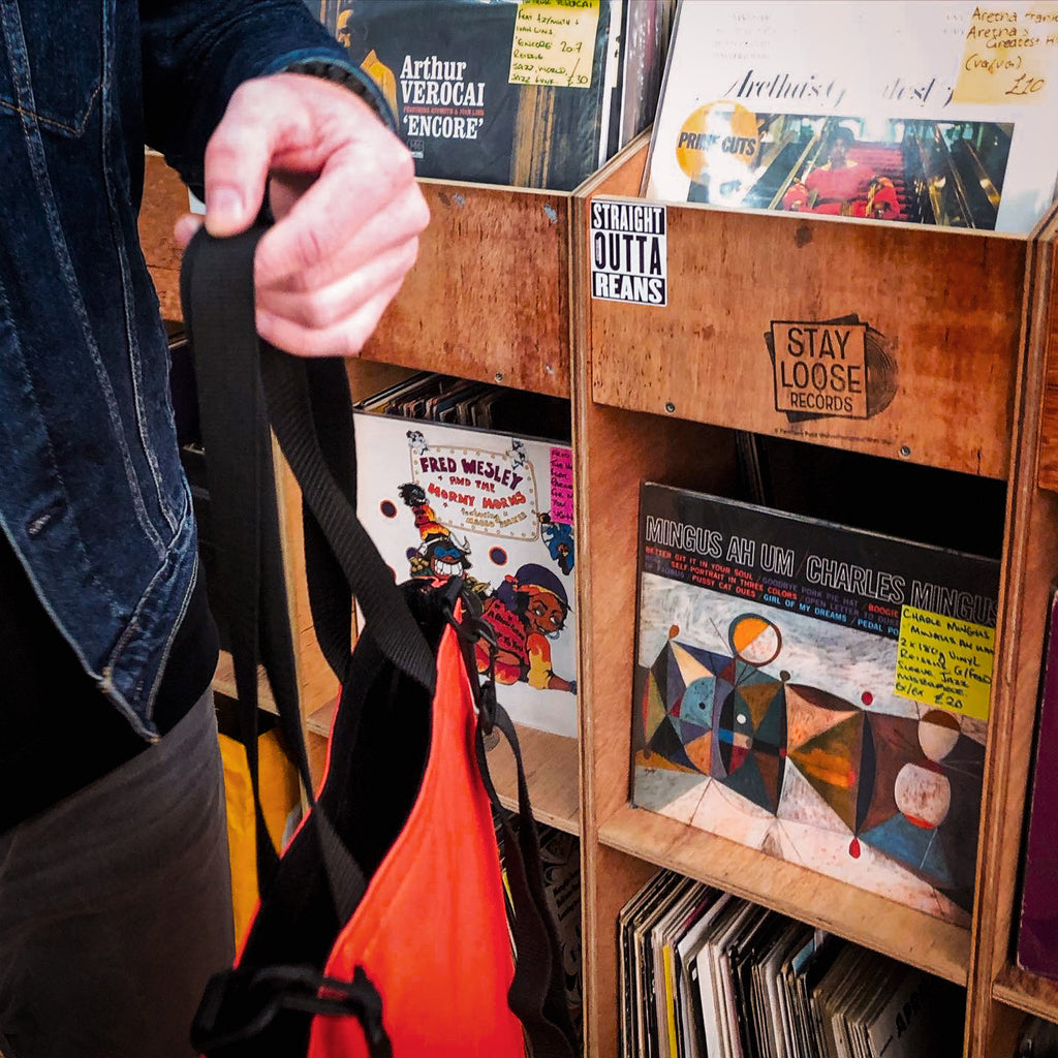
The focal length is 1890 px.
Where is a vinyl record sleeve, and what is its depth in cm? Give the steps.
Position in the image: (813, 693)
Edge pixels: (643, 490), (972, 893)
Span in the image = √((972 - 643)² + (893 - 490)²) = 520 px
Real span ≈ 43.9 cm
Depth = focal length · real span / span in the image = 1890 · 43.9 / 520 = 159.6 cm
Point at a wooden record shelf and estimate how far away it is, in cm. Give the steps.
Position in the image: (819, 281)
Edge pixels: (578, 288), (1016, 358)
Span in the image = √((1016 - 578)² + (358 - 288)²) = 444 px
Real span ≈ 32.3 cm
Depth = focal length · real span / span in the image = 1890 · 32.3 / 444 = 137.5 cm
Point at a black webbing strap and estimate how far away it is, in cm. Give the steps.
Position in the image: (250, 525)
Edge pixels: (203, 234), (340, 916)
Span in the image = √((340 - 203)² + (916 - 234)²) = 696 px
Real span ≈ 34.9 cm
Depth = focal length · real span / span in the image = 1890 · 34.9 / 696 = 94.8 cm
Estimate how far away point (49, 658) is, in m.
1.167
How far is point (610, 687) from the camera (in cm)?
169.2
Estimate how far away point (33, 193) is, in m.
1.091
